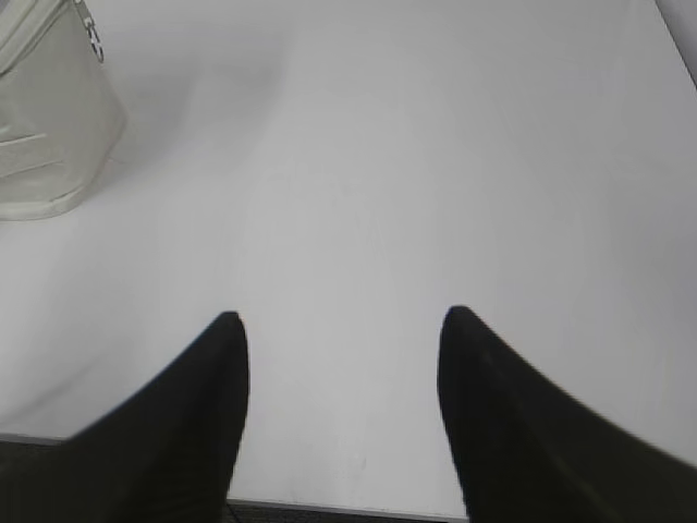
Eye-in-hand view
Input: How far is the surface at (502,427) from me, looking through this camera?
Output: It's 8.1 centimetres away.
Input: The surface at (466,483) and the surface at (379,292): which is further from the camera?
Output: The surface at (379,292), I'd say.
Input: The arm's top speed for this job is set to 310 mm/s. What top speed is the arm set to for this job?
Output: The arm's top speed is set to 310 mm/s.
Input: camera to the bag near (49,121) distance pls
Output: The bag near (49,121) sits about 34.4 centimetres away.
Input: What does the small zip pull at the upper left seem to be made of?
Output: Metal, it seems.
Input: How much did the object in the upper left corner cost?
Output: Can't tell from the photo.
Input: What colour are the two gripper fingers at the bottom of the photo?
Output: The two gripper fingers are black.
